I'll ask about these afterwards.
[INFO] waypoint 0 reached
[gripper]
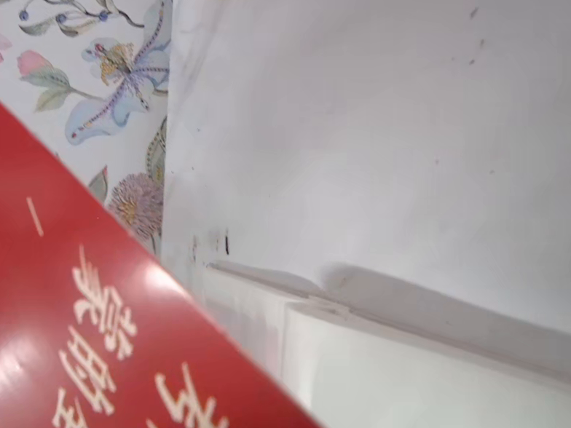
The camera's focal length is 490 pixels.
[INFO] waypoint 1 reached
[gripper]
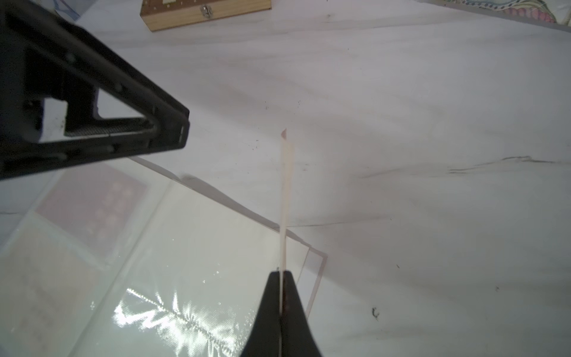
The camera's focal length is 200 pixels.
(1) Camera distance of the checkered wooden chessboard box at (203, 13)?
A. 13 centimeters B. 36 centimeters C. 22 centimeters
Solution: B
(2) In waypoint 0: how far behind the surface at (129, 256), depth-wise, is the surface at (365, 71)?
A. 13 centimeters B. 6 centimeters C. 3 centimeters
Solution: A
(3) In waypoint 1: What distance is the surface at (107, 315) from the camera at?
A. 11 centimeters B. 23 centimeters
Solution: B
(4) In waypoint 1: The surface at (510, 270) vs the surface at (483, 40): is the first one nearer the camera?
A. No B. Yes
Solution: B
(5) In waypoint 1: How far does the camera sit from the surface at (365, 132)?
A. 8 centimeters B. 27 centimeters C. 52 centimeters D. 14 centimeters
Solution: B
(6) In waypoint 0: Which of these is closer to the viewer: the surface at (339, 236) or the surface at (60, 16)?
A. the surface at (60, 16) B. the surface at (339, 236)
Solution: B
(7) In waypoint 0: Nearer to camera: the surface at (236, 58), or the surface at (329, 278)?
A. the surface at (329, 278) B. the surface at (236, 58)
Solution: A
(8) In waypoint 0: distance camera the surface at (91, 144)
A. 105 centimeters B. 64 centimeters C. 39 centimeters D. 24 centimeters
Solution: B
